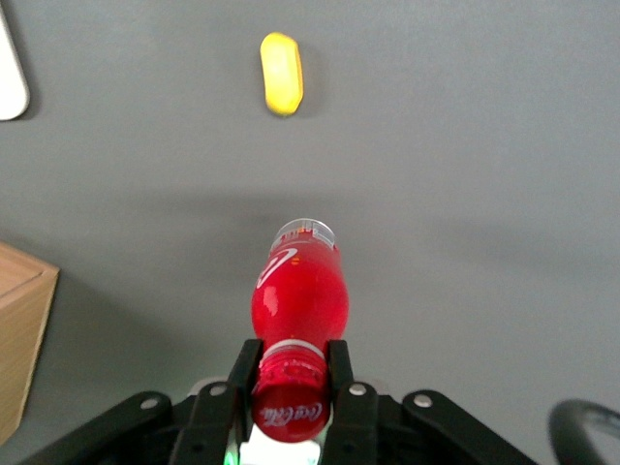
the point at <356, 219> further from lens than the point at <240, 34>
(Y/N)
Y

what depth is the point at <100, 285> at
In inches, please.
Seen from the camera, the point at <100, 285> lies at a depth of 21.9 in.

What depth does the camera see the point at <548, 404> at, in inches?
From the lens, the point at <548, 404> is about 22.7 in away.

